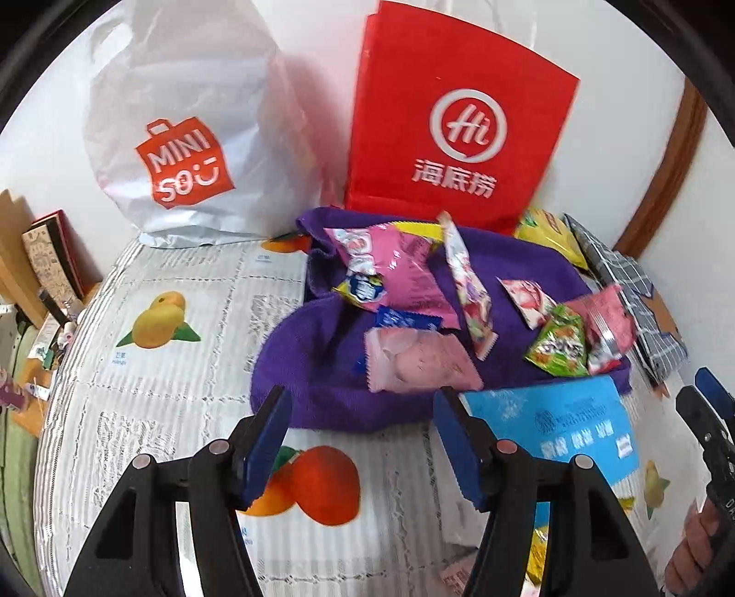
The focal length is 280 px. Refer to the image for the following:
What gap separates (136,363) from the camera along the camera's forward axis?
0.17 m

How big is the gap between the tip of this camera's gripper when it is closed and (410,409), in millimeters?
46

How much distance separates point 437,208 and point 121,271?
376 millimetres

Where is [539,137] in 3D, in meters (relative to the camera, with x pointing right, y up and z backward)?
(0.197, 0.202, -0.218)

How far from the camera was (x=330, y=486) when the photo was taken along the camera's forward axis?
14.9 cm

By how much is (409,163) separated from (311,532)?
325mm

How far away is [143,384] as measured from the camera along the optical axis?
0.17m

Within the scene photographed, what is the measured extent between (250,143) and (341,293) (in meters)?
0.15

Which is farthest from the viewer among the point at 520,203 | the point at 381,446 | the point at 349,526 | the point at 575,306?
the point at 520,203

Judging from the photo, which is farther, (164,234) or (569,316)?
(164,234)

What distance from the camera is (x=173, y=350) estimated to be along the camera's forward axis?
18.9cm

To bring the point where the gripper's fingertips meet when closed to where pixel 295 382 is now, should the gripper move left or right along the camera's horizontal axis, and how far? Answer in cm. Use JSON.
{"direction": "left", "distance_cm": 3.7}

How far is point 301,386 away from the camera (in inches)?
5.98

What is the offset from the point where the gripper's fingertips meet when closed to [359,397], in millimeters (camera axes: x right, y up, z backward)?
(-1, -9, -23)

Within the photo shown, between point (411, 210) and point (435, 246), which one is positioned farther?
point (411, 210)

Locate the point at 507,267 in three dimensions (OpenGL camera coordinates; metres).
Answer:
(0.182, 0.065, -0.317)

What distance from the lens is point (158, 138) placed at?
162mm

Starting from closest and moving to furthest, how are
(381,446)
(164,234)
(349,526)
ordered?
(349,526) < (381,446) < (164,234)

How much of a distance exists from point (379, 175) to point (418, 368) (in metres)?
0.21

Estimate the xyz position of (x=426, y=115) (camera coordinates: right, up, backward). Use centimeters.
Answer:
(6.3, 19.8, -21.8)

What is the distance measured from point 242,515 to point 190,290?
198 mm

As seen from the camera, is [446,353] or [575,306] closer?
[446,353]

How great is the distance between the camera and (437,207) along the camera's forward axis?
29.9cm

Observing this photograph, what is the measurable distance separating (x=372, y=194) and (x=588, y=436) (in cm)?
29.8

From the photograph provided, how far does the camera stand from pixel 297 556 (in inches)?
4.57

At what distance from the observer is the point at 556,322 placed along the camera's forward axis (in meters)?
0.22

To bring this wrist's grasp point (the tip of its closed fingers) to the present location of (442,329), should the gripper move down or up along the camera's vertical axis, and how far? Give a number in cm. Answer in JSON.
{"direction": "up", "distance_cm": 2.6}
